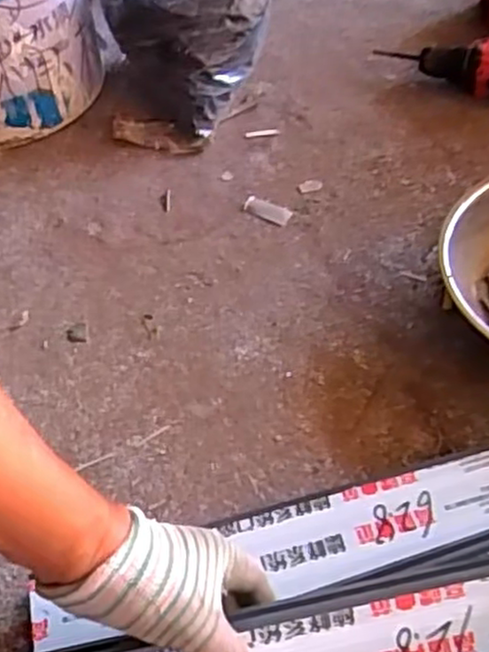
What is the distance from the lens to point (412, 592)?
0.433 meters

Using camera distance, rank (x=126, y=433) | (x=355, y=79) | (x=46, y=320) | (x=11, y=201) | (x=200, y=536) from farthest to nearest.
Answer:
(x=355, y=79) > (x=11, y=201) > (x=46, y=320) > (x=126, y=433) > (x=200, y=536)

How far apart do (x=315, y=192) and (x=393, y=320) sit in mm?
191

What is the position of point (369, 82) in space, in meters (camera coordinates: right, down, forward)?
(0.162, -0.314, 0.890)

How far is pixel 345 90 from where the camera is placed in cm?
88.5

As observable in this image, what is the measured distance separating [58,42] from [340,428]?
547 mm

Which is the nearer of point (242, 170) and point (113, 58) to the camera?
point (242, 170)

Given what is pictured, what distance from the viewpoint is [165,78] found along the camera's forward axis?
2.745 feet

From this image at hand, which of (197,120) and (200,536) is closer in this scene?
(200,536)

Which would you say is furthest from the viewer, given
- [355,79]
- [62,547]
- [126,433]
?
[355,79]

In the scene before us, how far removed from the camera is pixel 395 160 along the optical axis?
0.800 meters

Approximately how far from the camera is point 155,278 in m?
0.730

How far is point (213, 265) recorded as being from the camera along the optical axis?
738mm

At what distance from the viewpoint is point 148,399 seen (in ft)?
2.118

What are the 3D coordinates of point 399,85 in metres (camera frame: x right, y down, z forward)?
(0.198, -0.307, 0.878)

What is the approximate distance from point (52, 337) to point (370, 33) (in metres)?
0.617

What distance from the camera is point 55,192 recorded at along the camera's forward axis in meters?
0.811

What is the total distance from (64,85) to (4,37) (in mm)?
103

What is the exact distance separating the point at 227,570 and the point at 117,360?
294mm

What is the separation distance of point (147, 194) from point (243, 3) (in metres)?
0.245

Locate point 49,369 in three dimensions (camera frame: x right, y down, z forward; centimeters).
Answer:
(-18.8, 4.2, 67.2)

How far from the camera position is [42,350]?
27.01 inches

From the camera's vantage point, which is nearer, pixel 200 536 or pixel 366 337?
pixel 200 536
